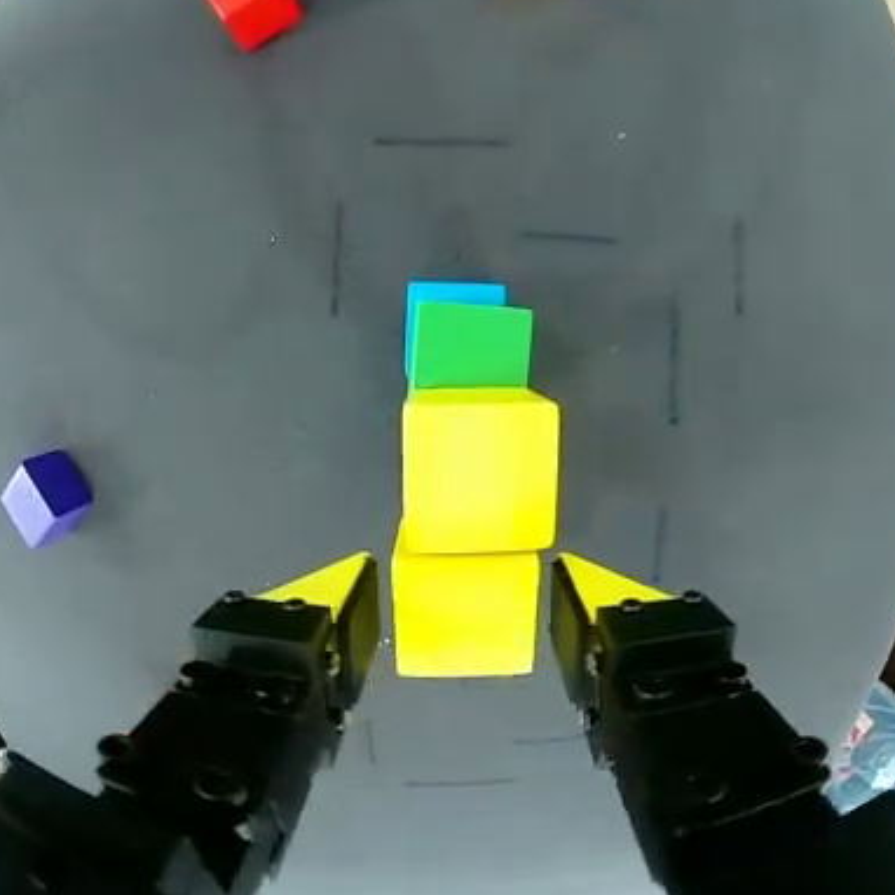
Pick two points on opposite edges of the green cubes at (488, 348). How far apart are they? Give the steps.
Actual size ≈ 2.8 cm
Edge pixels: (414, 343), (531, 351)
Size in the image = √((531 - 414)² + (351 - 343)²) = 117 px
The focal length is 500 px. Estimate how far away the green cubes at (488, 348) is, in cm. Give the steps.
Distance from the camera = focal length · actual size / size in the image = 500 · 2.8 / 117 = 12.0 cm
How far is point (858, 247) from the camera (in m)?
0.182
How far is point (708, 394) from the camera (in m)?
0.182
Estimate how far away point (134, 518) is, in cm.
17.2
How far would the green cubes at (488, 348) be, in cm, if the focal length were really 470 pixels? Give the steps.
Distance from the camera = focal length · actual size / size in the image = 470 · 2.8 / 117 = 11.2 cm
